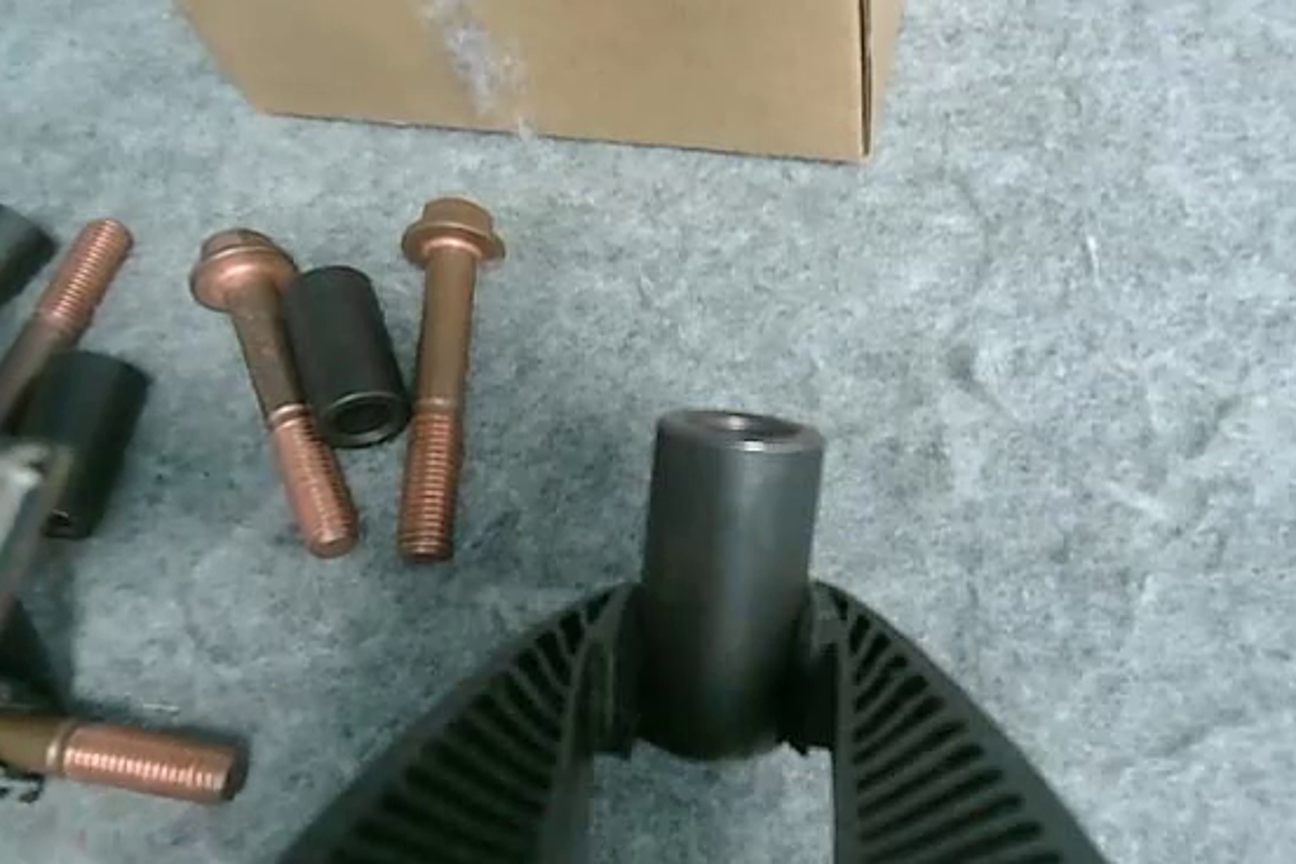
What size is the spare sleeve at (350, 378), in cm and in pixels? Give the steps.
Actual span ~ 3.8 cm
Edge pixels: (313, 268), (372, 444)
Span in pixels = sqrt((372 - 313)**2 + (444 - 268)**2) = 186 px
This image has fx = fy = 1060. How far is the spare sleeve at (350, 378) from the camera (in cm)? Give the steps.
Depth = focal length * actual span / span in pixels = 1060 * 3.8 / 186 = 21.7 cm
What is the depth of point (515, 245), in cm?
23.1
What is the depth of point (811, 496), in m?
0.122
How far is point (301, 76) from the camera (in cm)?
23.9
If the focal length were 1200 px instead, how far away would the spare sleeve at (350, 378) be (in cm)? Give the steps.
Depth = focal length * actual span / span in pixels = 1200 * 3.8 / 186 = 24.5 cm
